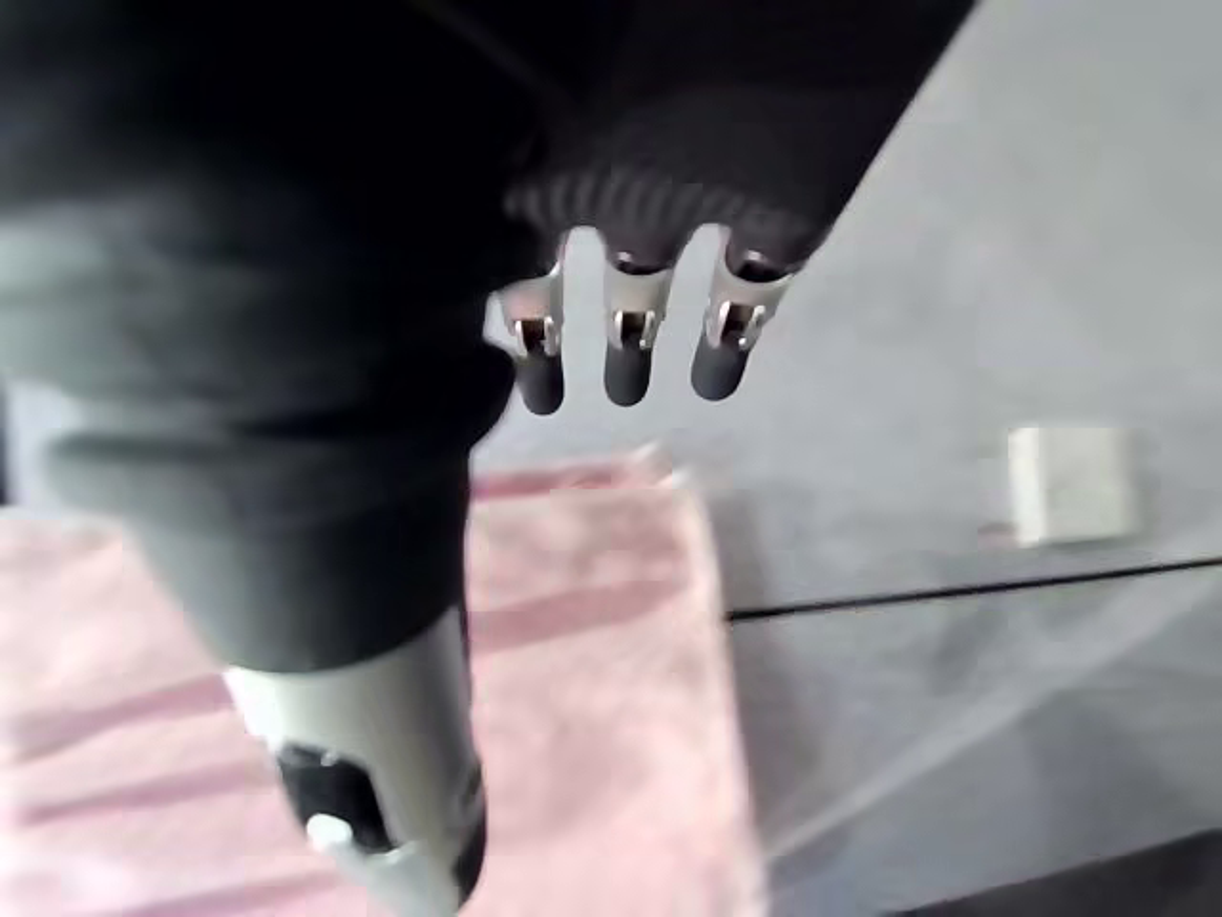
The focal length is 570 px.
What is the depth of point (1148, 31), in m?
0.514
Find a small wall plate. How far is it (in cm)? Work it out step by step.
Location: (1072, 484)
Opposite edges: (1067, 421), (1077, 543)
Span in the image = sqrt((1077 - 1067)**2 + (543 - 421)**2) = 122 px
Physical span ~ 9.7 cm
Distance = focal length * physical span / span in the image = 570 * 9.7 / 122 = 45.3 cm
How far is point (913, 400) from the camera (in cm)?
43.3
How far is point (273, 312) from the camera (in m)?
0.047
